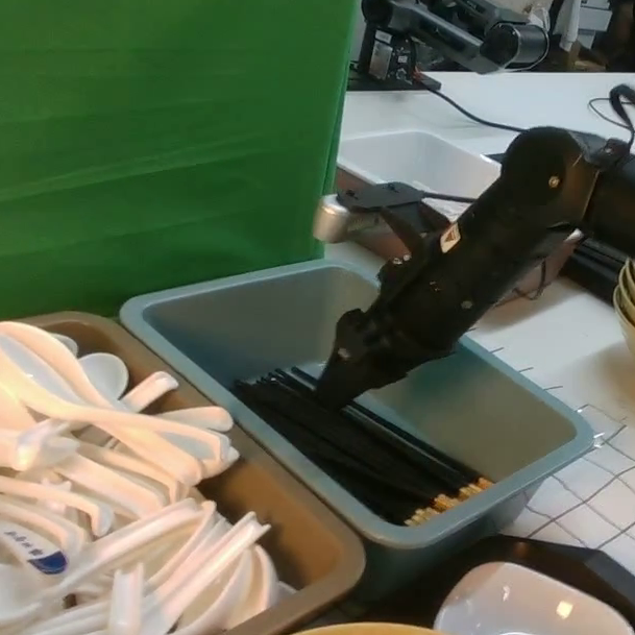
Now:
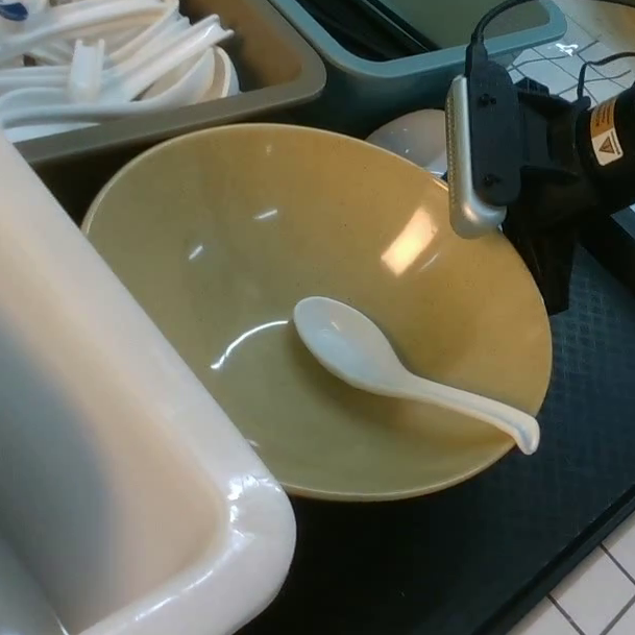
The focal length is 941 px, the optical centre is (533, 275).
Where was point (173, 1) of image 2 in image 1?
[210, 505]
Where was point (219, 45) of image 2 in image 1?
[257, 543]
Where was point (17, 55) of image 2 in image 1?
[59, 600]
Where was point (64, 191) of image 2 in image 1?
out of view
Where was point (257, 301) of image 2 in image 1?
out of view
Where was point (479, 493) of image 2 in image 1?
out of view
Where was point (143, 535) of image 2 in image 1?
out of view
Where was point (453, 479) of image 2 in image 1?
out of view
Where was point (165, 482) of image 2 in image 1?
out of view
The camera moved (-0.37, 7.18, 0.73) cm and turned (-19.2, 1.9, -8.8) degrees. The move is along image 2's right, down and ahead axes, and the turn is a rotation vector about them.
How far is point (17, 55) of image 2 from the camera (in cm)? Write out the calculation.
In image 1: (59, 600)
Lens distortion: small
Corrected for the turn = (59, 600) rotated by (19.2, -1.9, 8.8) degrees = (21, 201)
Disparity in y = 201 − 55 = 146 px
Pixels from centre = 201 − 275 = -74 px
Depth = (focal length × move down − pixels from centre × move ahead) / disparity = (941 × 7.18 − (-74) × 0.73) / 146 = (6756.38 − (-54.02)) / 146 = 6810.4 / 146 = 46.6 cm
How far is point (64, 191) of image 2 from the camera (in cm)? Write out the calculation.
In image 1: out of view, so can't triangulate
Depth ≈ 43.4 cm
